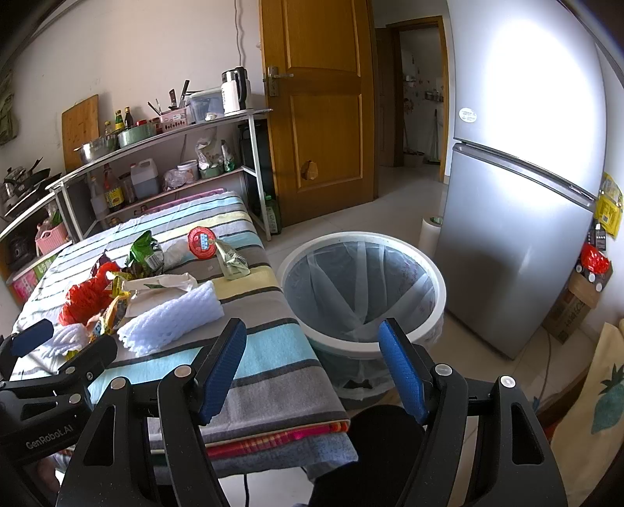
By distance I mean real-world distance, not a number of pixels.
[INFO] Distance (point <307, 155>, point <437, 166>): 253 centimetres
[INFO] wooden door in frame: Yep
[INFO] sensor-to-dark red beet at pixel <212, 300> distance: No dark red beet in this image
[INFO] camera-to-point <469, 197> distance: 58 centimetres
[INFO] sensor-to-bin distance: 46 centimetres
